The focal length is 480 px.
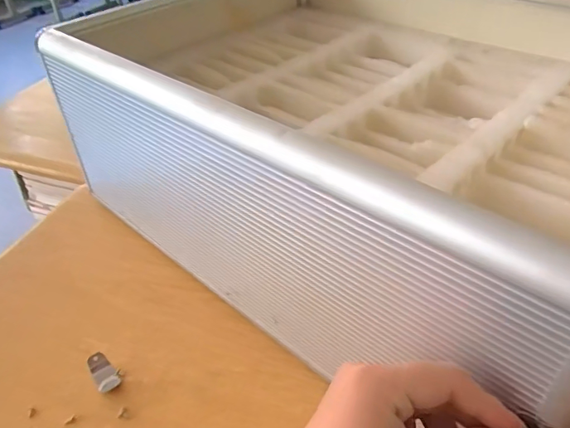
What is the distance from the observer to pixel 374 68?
561 millimetres

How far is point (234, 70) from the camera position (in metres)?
0.505

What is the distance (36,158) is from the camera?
883mm

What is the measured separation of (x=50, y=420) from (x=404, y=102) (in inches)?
16.00

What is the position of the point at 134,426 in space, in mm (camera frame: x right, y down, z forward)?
(-110, 155, 354)

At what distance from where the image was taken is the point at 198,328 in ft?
1.359

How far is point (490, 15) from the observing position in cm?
63.8

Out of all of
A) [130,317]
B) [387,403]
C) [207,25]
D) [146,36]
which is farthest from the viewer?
[207,25]

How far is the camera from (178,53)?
558 millimetres

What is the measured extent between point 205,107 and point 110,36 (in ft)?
0.797

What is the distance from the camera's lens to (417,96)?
0.480 metres

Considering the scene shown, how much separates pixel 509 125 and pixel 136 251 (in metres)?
0.366

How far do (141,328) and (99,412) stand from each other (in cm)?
7.6

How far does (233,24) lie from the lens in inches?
23.96

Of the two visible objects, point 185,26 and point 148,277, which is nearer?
point 148,277

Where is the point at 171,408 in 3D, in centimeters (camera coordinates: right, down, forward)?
(-8.5, 14.5, 36.2)

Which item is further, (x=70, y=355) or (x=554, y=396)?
(x=70, y=355)

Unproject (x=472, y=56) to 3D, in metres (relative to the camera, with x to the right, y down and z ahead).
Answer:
(0.200, -0.167, 0.517)

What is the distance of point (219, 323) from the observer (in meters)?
0.416

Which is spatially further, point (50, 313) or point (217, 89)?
point (217, 89)

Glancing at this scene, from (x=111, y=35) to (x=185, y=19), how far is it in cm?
10.1

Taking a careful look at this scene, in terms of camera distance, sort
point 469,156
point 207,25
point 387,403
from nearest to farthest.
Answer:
point 387,403 < point 469,156 < point 207,25

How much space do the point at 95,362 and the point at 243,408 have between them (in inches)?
4.95
